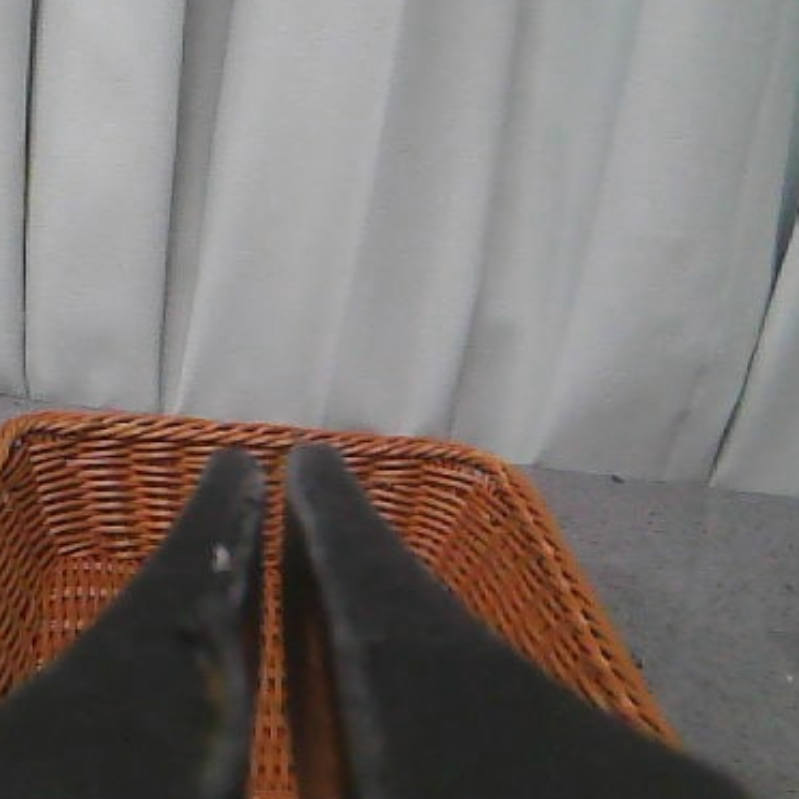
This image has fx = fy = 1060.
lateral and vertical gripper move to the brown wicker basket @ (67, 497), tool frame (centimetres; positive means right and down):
[-9, 19]
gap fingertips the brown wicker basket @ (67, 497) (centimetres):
38
